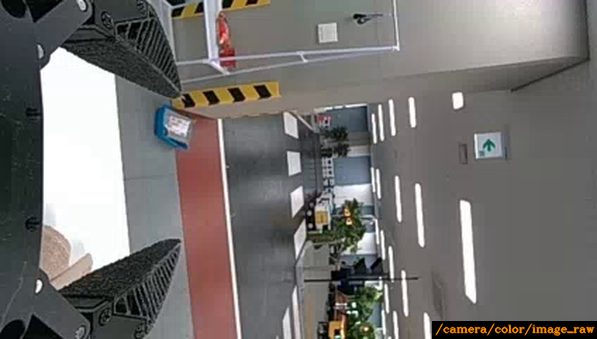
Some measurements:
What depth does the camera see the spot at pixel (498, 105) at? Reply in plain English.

It's 9.4 ft away.

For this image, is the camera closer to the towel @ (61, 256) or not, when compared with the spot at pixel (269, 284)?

Yes.

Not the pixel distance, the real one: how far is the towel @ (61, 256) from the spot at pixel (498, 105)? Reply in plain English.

Approximately 11.1 ft.

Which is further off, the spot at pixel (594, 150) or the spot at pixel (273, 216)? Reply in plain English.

My answer is the spot at pixel (273, 216).

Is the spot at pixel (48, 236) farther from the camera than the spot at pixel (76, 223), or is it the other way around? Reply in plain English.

I'd go with the spot at pixel (76, 223).

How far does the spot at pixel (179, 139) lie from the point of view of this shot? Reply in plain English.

6.9 ft or so.

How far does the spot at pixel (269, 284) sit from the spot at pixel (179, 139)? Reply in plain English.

That's roughly 10.1 ft.

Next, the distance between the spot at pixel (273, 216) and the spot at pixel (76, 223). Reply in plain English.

Roughly 15.4 ft in a straight line.

